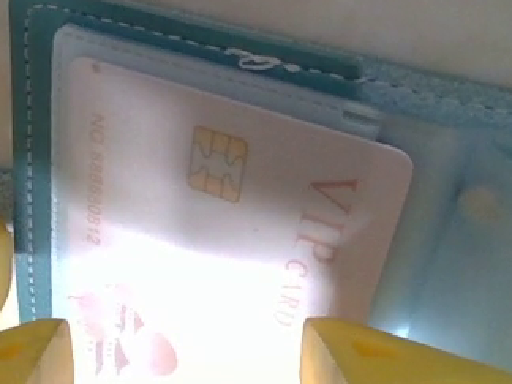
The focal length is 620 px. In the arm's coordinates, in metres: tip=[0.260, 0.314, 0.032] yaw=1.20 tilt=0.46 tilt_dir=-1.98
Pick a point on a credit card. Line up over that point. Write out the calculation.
Credit card: pixel (233, 201)
Where the gripper would land: (228, 284)
Gap right in the picture ≈ 0.000 m
Gap up in the picture ≈ 0.017 m
Picture right, in the arm's axes = (cos(yaw), sin(yaw)) = (cos(1.20), sin(1.20)) = (0.362, 0.932)
Picture up, in the arm's axes = (-sin(yaw), cos(yaw)) = (-0.932, 0.362)
Move = gap right · picture right + gap up · picture up = 0.000 · (0.362, 0.932) + 0.017 · (-0.932, 0.362) = (-0.016, 0.006) m
Target = tip + move = (0.260, 0.314) + (-0.016, 0.006) = (0.244, 0.320) m
Distance to move = √((-0.016)² + 0.006²) = 0.017 m
Lined up to begin with (within 0.02 m)? 0.017 < 0.02, so yes
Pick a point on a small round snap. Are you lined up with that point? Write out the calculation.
Small round snap: pixel (485, 201)
Where the gripper would land: (228, 284)
Gap right in the picture ≈ 0.036 m
Gap up in the picture ≈ 0.025 m
Picture right, in the arm's axes = (cos(yaw), sin(yaw)) = (cos(1.20), sin(1.20)) = (0.362, 0.932)
Picture up, in the arm's axes = (-sin(yaw), cos(yaw)) = (-0.932, 0.362)
Move = gap right · picture right + gap up · picture up = 0.036 · (0.362, 0.932) + 0.025 · (-0.932, 0.362) = (-0.010, 0.043) m
Target = tip + move = (0.260, 0.314) + (-0.010, 0.043) = (0.250, 0.357) m
Distance to move = √((-0.010)² + 0.043²) = 0.044 m
Lined up (within 0.02 m)? 0.044 ≥ 0.02, so no
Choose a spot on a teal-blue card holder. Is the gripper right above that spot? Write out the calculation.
Teal-blue card holder: pixel (32, 122)
Where the gripper would land: (228, 284)
Gap right in the picture ≈ -0.039 m
Gap up in the picture ≈ 0.022 m
Picture right, in the arm's axes = (cos(yaw), sin(yaw)) = (cos(1.20), sin(1.20)) = (0.362, 0.932)
Picture up, in the arm's axes = (-sin(yaw), cos(yaw)) = (-0.932, 0.362)
Move = gap right · picture right + gap up · picture up = -0.039 · (0.362, 0.932) + 0.022 · (-0.932, 0.362) = (-0.035, -0.028) m
Target = tip + move = (0.260, 0.314) + (-0.035, -0.028) = (0.225, 0.286) m
Distance to move = √((-0.035)² + (-0.028)²) = 0.045 m
Lined up (within 0.02 m)? 0.045 ≥ 0.02, so no
